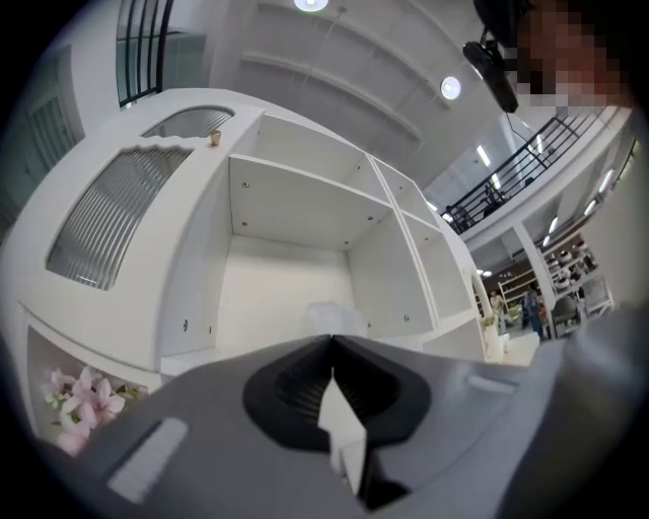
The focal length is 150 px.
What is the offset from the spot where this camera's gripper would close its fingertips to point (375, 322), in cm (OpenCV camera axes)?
(12.6, 12.3, 27.8)

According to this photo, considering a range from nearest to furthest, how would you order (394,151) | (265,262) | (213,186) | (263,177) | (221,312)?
(213,186)
(263,177)
(221,312)
(265,262)
(394,151)

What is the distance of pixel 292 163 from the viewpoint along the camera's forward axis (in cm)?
54.4

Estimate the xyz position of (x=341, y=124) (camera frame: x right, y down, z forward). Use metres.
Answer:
(0.405, -3.698, 3.412)

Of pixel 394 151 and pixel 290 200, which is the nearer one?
pixel 290 200

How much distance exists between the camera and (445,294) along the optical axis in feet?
1.52

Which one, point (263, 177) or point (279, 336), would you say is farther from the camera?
point (279, 336)

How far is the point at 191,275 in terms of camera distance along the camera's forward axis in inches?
6.42

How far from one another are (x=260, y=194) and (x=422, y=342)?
42.8cm

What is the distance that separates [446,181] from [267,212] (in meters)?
6.13

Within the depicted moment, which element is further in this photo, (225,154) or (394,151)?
(394,151)

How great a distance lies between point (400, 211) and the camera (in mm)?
396

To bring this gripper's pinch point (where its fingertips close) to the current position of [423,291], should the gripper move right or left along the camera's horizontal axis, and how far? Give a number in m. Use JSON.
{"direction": "right", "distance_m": 0.191}

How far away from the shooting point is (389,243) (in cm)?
38.5

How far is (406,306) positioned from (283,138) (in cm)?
64.4

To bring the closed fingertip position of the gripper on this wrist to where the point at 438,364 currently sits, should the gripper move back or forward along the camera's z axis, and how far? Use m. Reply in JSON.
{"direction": "back", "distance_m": 0.060}

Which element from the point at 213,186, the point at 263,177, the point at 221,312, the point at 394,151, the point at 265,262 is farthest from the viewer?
the point at 394,151

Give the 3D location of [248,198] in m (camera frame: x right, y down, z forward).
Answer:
(-0.175, -0.136, 0.312)

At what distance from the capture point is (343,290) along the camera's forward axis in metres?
0.50

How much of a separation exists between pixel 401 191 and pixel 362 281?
1.760 feet

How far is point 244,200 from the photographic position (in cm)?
31.4

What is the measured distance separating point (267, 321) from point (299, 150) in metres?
0.59

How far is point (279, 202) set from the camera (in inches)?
13.21

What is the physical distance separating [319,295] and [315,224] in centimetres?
21.0

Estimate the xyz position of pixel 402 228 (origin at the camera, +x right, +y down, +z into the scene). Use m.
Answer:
(0.188, -0.074, 0.355)

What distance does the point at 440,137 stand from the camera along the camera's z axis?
10.201 ft

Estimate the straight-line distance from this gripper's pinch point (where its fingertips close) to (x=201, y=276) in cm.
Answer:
22.4
